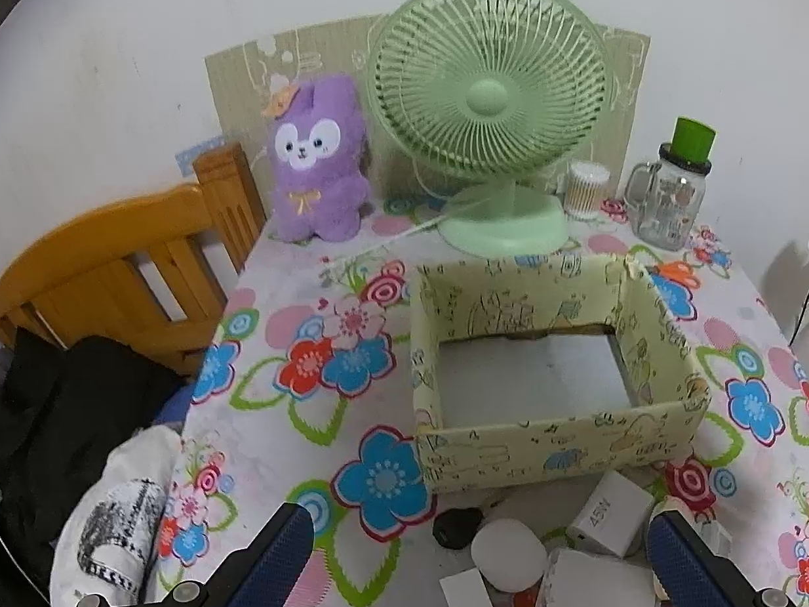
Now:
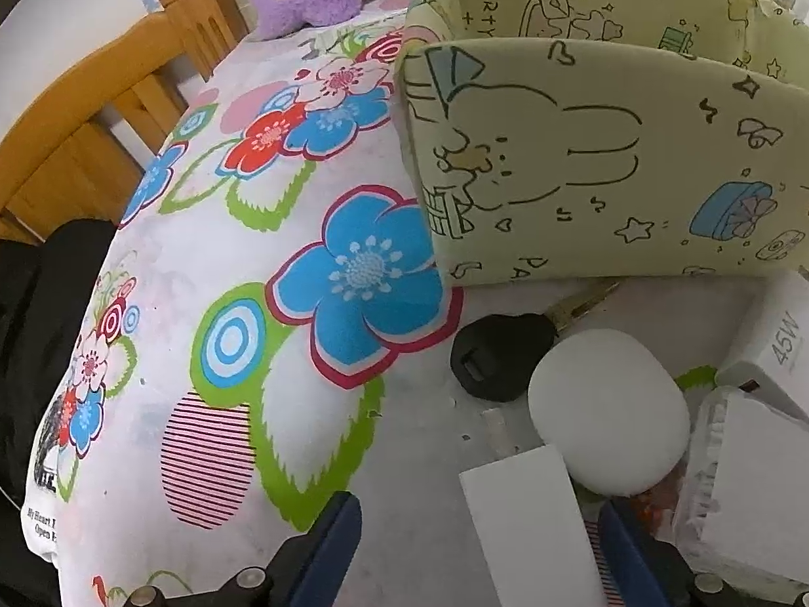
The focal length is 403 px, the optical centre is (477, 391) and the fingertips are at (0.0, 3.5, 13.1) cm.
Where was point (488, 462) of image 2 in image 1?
[452, 575]
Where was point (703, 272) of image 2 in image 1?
[562, 478]
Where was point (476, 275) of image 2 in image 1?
[443, 490]
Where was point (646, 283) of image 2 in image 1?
[531, 486]
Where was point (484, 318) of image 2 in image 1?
[448, 510]
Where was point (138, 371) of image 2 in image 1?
[240, 519]
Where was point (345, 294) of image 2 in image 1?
[377, 494]
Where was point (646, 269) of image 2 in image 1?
[528, 482]
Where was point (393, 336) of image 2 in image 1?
[403, 517]
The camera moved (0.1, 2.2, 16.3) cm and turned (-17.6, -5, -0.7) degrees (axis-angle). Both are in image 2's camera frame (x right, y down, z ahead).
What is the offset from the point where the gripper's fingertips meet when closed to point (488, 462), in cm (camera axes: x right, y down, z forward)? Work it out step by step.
In image 1: (452, 575)
Lens distortion: too large to triangulate
Depth ≈ 13.2 cm
Right of the camera = (x - centre x) × depth / focal length = (488 - 477) × 13.2 / 403 = 0.4 cm
Down from the camera = (y - centre y) × depth / focal length = (462 - 391) × 13.2 / 403 = 2.3 cm
Offset = (right, down, depth) - fingertips = (0.4, 2.3, 13.2) - (0.0, 3.5, 13.1) = (0.4, -1.2, 0.1) cm
If I closed now, would that point be between the fingertips? maybe
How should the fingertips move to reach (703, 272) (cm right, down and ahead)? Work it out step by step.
In image 1: (562, 478)
Lens distortion: too large to triangulate
Depth ≈ 13.7 cm
Right of the camera ≈ 9.0 cm
Down from the camera ≈ -4.7 cm
Offset = (right, down, depth) - fingertips = (9.0, -4.7, 13.7) - (0.0, 3.5, 13.1) = (9.0, -8.2, 0.6) cm
If I closed now, would that point be between the fingertips? no
